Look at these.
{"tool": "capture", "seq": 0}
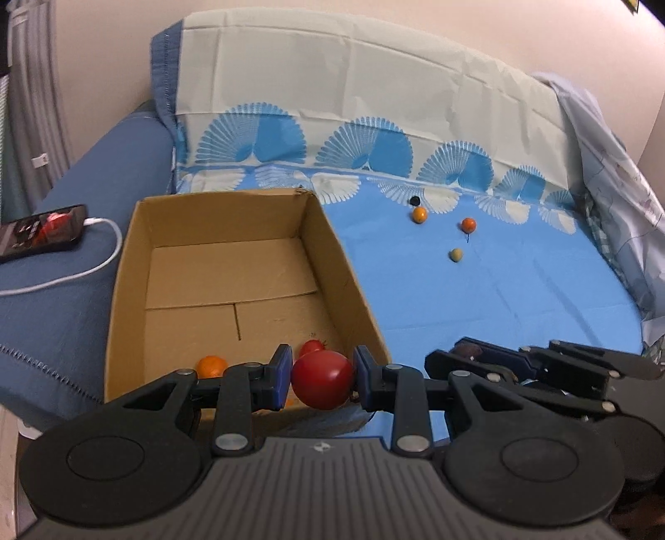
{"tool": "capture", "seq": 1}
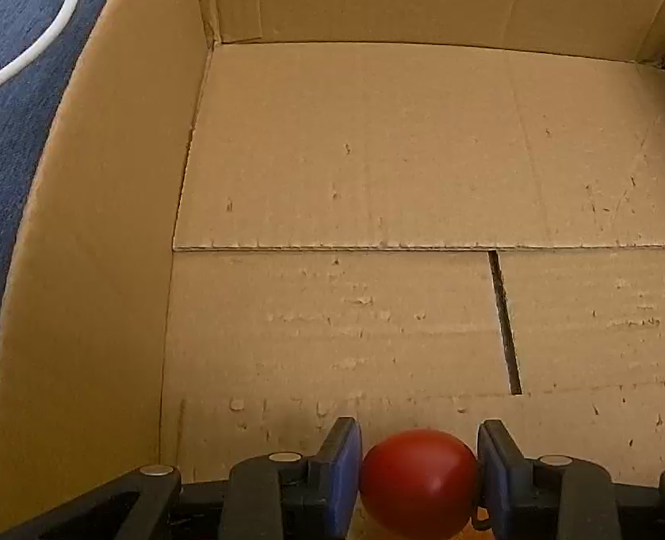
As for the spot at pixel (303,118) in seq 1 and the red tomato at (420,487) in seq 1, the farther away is the spot at pixel (303,118) in seq 1.
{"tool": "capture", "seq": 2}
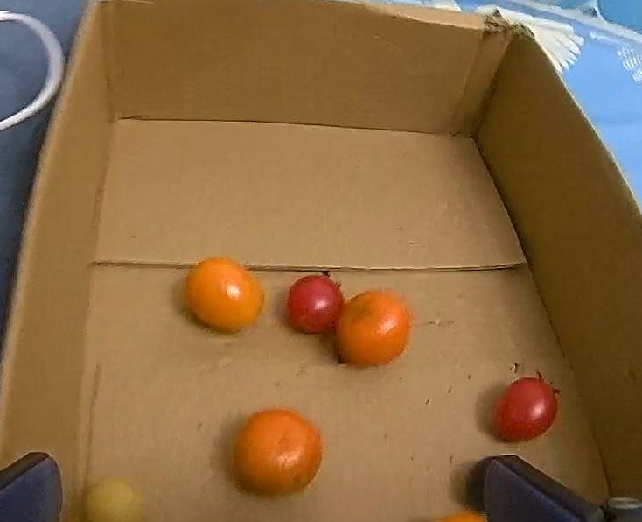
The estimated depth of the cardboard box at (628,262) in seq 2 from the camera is 30.5 centimetres.
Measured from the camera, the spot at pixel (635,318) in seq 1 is 22.3 centimetres away.
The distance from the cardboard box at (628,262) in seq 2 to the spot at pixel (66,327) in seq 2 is 27.5 centimetres.
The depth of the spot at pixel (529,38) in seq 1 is 29.3 centimetres.
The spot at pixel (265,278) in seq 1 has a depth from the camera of 23.5 centimetres.
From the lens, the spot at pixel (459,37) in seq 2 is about 41.1 centimetres away.
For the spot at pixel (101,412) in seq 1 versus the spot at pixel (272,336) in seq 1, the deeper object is the spot at pixel (272,336) in seq 1.
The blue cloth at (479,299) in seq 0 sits 55.9 centimetres from the camera.
